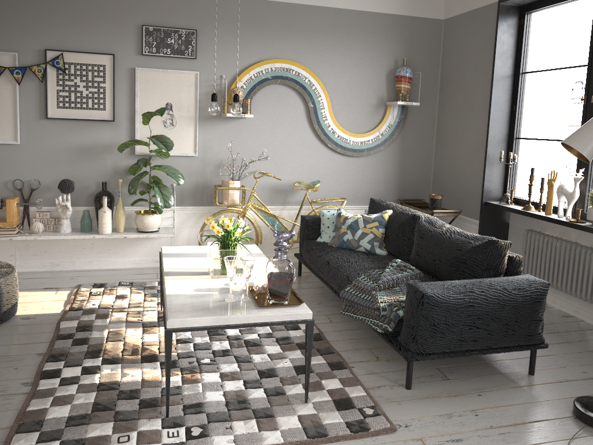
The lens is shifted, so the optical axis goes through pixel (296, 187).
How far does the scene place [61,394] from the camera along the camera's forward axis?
8.53 feet

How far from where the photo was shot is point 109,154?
4.77 meters

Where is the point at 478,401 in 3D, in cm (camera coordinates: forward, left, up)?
(275, -97, -115)

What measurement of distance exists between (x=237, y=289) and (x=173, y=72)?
107 inches

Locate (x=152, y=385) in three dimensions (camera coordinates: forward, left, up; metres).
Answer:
(2.74, 0.77, -1.05)

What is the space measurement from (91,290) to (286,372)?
2056mm

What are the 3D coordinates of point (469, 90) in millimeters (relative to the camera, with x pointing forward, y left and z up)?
(5058, -1712, 961)

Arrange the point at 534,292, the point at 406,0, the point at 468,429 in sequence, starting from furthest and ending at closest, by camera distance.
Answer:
the point at 406,0 > the point at 534,292 > the point at 468,429

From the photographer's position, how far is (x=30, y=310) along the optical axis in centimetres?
375

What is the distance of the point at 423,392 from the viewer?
9.26 ft

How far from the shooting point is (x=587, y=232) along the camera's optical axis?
403 centimetres

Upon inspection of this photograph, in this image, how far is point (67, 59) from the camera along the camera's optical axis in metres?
4.56

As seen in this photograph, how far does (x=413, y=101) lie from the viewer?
5545 mm

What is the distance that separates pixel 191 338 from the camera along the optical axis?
11.0 feet

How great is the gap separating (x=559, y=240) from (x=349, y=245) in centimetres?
171

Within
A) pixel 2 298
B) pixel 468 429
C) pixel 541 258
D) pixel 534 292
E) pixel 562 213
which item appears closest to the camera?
pixel 468 429

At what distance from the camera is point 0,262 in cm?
374

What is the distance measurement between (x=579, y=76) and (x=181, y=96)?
4539cm

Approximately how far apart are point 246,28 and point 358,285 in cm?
283

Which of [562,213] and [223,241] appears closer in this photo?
[223,241]

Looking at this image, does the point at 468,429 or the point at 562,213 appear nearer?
the point at 468,429

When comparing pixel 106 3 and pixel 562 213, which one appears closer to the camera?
pixel 562 213

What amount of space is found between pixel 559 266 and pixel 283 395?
273 cm
